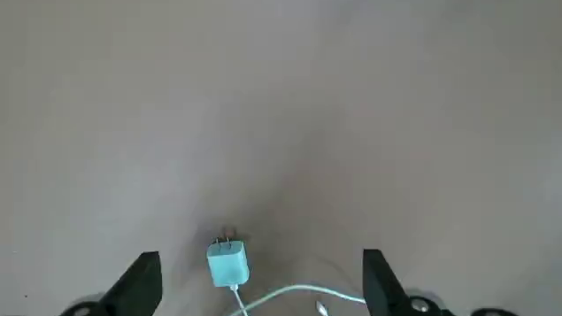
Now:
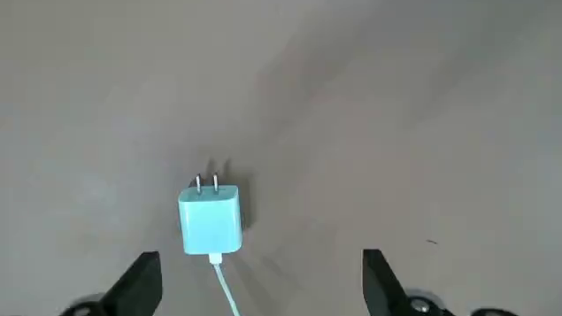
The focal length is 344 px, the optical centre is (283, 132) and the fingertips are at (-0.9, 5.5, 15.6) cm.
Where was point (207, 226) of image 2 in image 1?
[226, 267]
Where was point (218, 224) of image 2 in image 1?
[233, 265]
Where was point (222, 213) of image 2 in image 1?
[234, 260]
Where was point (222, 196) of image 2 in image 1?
[234, 248]
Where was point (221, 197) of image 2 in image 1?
[234, 250]
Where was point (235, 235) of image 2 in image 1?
[245, 271]
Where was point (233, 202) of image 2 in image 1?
[240, 253]
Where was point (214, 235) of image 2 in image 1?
[232, 273]
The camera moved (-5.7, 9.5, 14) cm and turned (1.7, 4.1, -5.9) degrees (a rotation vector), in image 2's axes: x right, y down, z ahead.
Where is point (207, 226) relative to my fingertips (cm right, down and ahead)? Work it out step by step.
Match in image 1: (226, 267)
Lens distortion: too large to triangulate
Depth ≈ 24.7 cm
Right of the camera = (x − centre x) × depth ÷ focal length = (207 − 283) × 24.7 ÷ 344 = -5.5 cm
Down from the camera = (y − centre y) × depth ÷ focal length = (226 − 132) × 24.7 ÷ 344 = 6.7 cm
From the fingertips = (right, down, depth) − fingertips = (-5.5, 6.7, 24.7) − (-0.9, 5.5, 15.6) = (-4.6, 1.2, 9.1) cm
Is that point where the fingertips would close? no
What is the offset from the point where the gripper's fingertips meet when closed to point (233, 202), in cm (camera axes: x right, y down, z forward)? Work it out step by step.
Match in image 1: (240, 253)
Lens distortion: small
Without the rotation = (240, 253) rotated by (-1.7, -4.1, 5.9) degrees = (201, 260)
Parallax in y = 260 − 202 = 58 px
Pixels from centre = 260 − 132 = 128 px
Depth = (focal length × move down − pixels from centre × move ahead) ÷ parallax = (344 × 9.5 − 128 × 14) ÷ 58 = (3268 − 1792) ÷ 58 = 1476 ÷ 58 = 25.4 cm
Right of the camera = (x − centre x) × depth ÷ focal length = (233 − 283) × 25.4 ÷ 344 = -3.7 cm
Down from the camera = (y − centre y) × depth ÷ focal length = (202 − 132) × 25.4 ÷ 344 = 5.2 cm
From the fingertips = (right, down, depth) − fingertips = (-3.7, 5.2, 25.4) − (-0.9, 5.5, 15.6) = (-2.8, -0.3, 9.8) cm
Is that point where the fingertips would close? no
